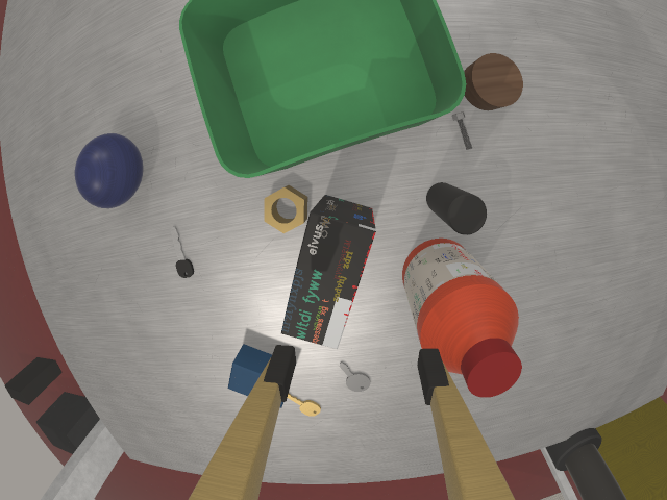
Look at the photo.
**Question:** Report the depth value at the bin seen at 315,75.
**Answer:** 22.4 centimetres

**Question:** Of the nut seen at 277,218 and the key seen at 355,379, which is a longer way from the camera?
**Answer:** The key

**Question:** need distance the box seen at 328,270 to the bolt seen at 463,129
**Answer:** 15.2 centimetres

